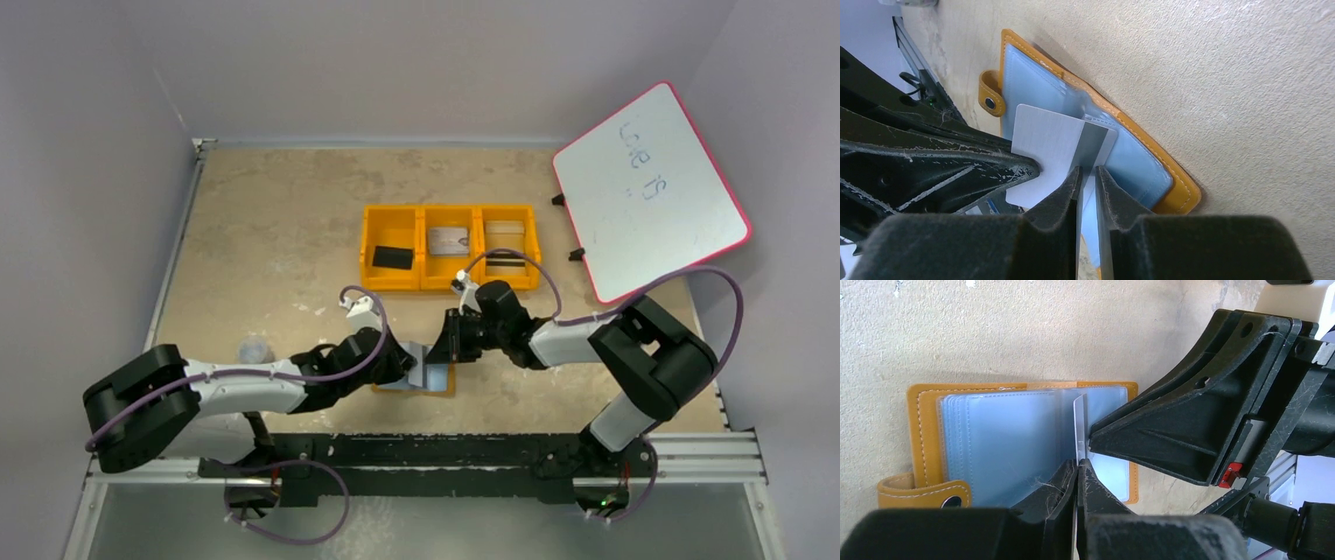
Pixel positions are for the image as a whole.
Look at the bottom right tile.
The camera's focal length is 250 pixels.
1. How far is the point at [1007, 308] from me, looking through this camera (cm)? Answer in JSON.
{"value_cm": 14.1}
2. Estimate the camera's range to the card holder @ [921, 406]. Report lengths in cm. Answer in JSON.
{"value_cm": 11.0}
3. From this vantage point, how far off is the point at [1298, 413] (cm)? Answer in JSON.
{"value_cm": 12.5}
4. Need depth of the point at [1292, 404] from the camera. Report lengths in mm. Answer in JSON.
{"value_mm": 123}
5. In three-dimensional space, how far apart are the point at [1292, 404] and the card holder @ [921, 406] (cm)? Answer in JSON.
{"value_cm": 17.5}
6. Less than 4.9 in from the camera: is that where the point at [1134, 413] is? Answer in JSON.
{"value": false}
